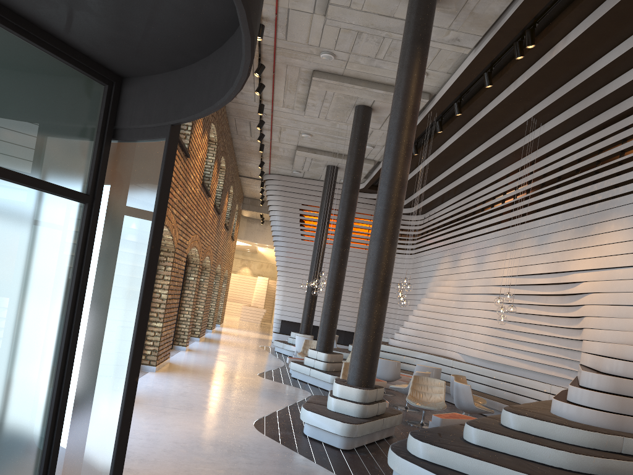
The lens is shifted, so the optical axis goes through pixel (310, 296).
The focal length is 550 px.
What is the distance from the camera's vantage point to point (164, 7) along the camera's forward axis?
6.96 feet

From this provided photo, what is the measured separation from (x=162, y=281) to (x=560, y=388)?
296 inches

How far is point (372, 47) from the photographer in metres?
9.27

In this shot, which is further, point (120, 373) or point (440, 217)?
point (440, 217)

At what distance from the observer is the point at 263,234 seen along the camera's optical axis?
32549 mm

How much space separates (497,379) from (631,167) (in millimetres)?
5187

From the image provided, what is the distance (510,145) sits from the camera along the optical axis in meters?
11.3

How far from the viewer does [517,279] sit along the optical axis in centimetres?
1078

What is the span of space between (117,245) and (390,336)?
16.9 metres

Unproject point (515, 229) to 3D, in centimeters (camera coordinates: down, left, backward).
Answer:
(-138, -420, -1114)

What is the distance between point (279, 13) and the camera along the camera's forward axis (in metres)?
8.66

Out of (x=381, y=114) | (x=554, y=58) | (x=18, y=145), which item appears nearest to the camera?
(x=18, y=145)

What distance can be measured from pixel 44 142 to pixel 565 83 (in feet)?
27.7

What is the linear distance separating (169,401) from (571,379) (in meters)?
6.98

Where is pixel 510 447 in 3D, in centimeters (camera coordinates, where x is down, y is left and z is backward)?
(144, -191, -519)

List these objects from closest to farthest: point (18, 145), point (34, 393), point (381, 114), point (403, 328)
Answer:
point (18, 145) → point (34, 393) → point (381, 114) → point (403, 328)

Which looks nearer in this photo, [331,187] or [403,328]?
[403,328]

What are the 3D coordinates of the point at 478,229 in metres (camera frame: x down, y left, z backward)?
(-1.66, -4.13, -13.41)

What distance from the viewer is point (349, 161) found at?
38.0ft

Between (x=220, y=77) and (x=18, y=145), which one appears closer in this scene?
(x=220, y=77)

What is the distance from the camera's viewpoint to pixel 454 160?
13.6 m

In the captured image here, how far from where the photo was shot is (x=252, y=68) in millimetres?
10939

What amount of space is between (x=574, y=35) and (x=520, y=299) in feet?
16.3
